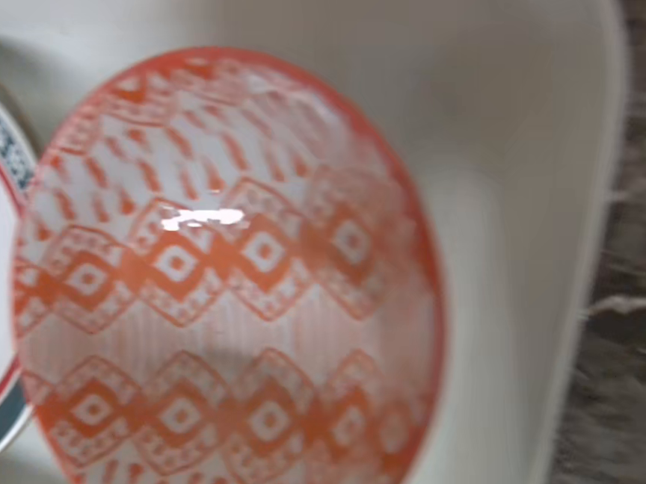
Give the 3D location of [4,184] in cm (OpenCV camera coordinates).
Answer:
(-13.8, -2.5, 19.7)

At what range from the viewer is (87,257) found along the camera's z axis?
139 mm

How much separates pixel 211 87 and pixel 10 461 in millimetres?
200

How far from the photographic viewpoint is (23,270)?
0.445 feet

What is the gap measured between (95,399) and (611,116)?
137 millimetres

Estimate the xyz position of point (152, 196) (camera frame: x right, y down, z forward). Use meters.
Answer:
(-0.048, -0.012, 0.137)

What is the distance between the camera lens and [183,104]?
125 millimetres

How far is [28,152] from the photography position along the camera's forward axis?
0.615 feet

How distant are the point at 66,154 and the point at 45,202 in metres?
0.016

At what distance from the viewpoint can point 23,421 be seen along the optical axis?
7.12 inches

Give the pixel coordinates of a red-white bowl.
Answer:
[229,311]

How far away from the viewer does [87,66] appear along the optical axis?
20.8 centimetres

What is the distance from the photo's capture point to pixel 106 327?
0.140 metres

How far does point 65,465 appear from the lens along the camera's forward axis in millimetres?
128

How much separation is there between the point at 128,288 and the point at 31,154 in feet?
0.292
